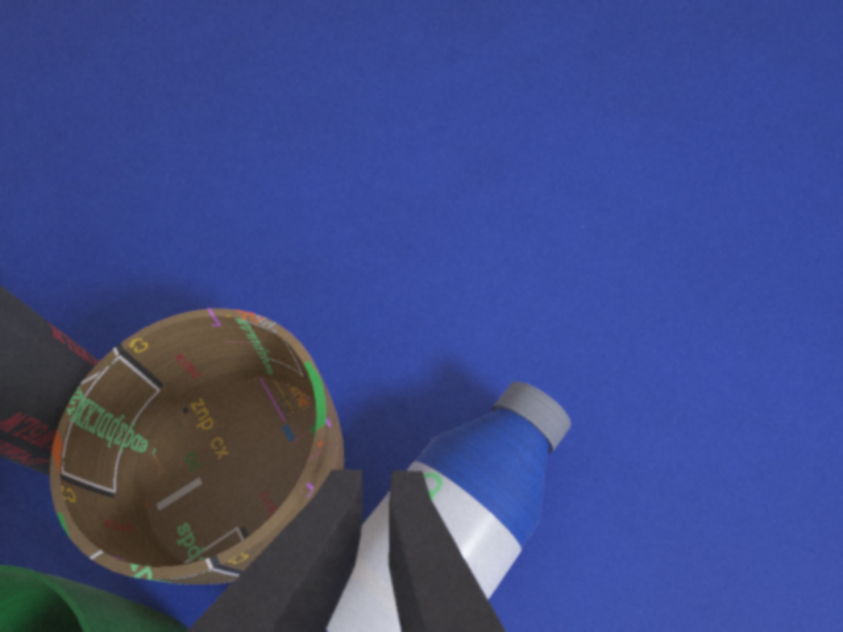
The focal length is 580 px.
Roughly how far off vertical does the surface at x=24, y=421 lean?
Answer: ~0 degrees.
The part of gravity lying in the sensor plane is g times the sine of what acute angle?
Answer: ~30 degrees.
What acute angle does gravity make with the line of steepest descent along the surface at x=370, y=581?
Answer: ~74 degrees.
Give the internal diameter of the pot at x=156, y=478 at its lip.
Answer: ~9.6 centimeters.
